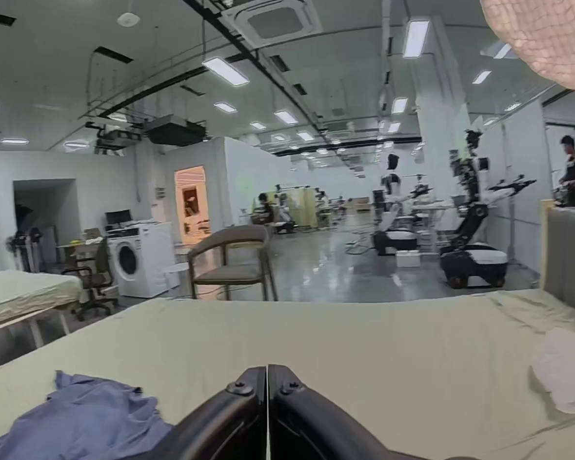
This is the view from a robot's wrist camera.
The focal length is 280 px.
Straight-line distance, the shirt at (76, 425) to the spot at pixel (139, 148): 8.94 m.
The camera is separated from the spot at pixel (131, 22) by 2.33 m.
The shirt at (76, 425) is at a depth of 0.38 m.
